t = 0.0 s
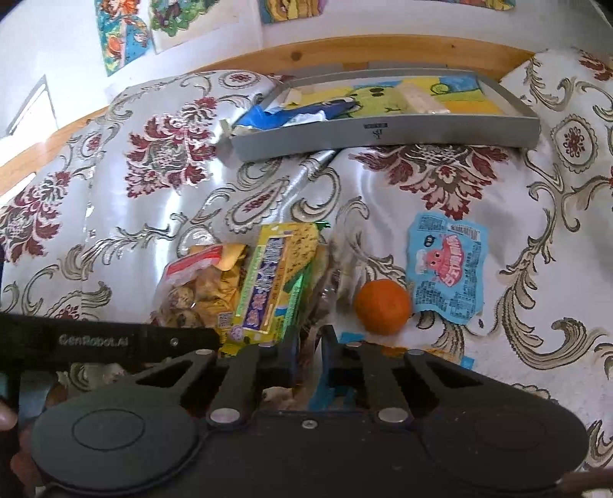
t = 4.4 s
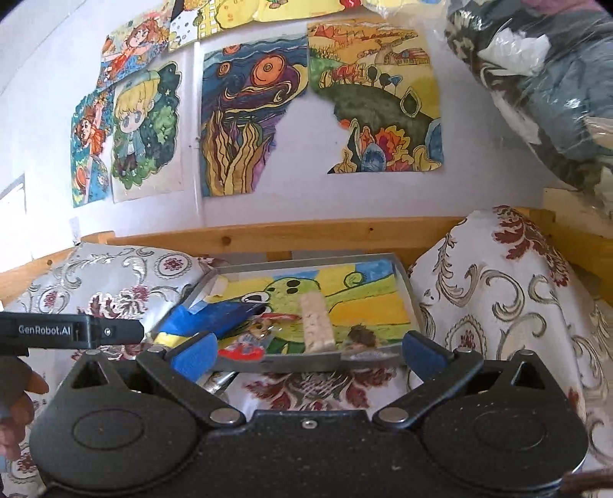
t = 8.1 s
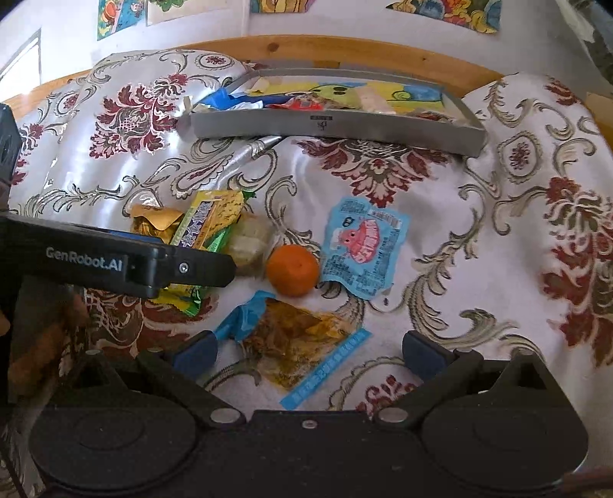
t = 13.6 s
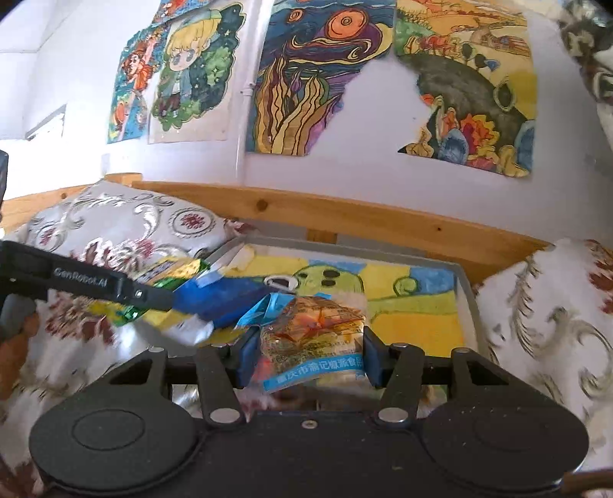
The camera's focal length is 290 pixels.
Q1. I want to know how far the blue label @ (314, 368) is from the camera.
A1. 11.3 cm

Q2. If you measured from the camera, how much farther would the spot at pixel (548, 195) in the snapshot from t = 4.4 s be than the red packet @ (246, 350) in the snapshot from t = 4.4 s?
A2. 11.5 cm

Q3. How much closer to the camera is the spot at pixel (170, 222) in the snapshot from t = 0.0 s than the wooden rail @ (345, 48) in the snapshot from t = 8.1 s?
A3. 11.9 cm

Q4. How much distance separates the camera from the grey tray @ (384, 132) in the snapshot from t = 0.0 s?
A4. 25.9 cm

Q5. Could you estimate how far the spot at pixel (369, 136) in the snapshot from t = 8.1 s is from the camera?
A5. 28.4 cm

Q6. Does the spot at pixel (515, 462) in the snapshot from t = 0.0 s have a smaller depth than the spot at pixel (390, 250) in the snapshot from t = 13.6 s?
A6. Yep

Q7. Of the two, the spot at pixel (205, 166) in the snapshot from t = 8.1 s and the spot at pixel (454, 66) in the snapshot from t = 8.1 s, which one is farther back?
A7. The spot at pixel (454, 66) in the snapshot from t = 8.1 s

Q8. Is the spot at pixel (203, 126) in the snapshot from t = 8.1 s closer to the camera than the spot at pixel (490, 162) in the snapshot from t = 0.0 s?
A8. Nope

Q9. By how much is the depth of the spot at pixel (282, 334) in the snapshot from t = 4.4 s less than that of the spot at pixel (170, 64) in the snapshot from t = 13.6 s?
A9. 14.7 cm

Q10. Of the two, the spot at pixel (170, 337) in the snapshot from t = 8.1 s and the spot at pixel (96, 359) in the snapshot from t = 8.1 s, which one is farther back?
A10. The spot at pixel (170, 337) in the snapshot from t = 8.1 s

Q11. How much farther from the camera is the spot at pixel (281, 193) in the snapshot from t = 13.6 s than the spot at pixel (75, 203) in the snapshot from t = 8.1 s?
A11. 22.3 cm

